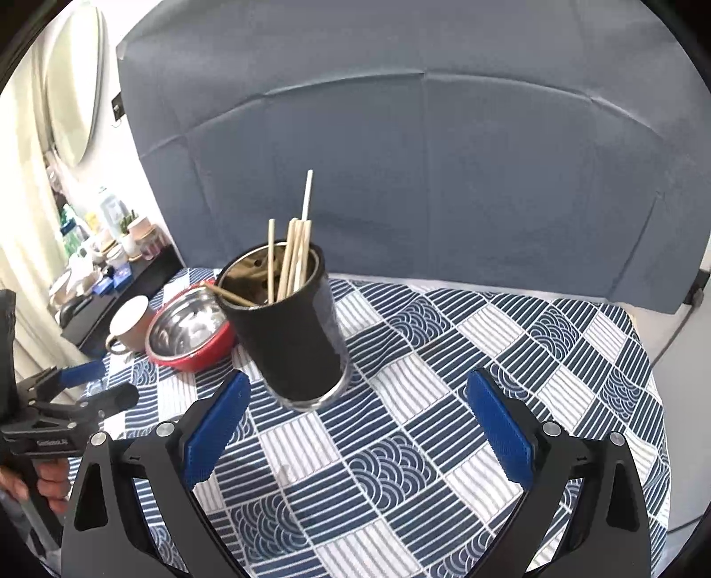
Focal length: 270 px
The 3D distance between the surface at column 315, row 411 and the surface at column 573, row 229 comes to 42.6cm.
The 3D distance between the surface at column 416, row 108 and the surface at column 484, row 419 comes to 32.0cm.
The 3D distance between the surface at column 494, row 182 and the surface at column 481, row 293 comes to 17.9cm.
The distance from the camera to the surface at column 573, row 229 is 28.9cm.
From the viewpoint of this photo, the surface at column 416, row 108 is 26.3cm away.
Of the surface at column 494, row 182 and the surface at column 481, row 293, the one nearer the lens is the surface at column 494, row 182.
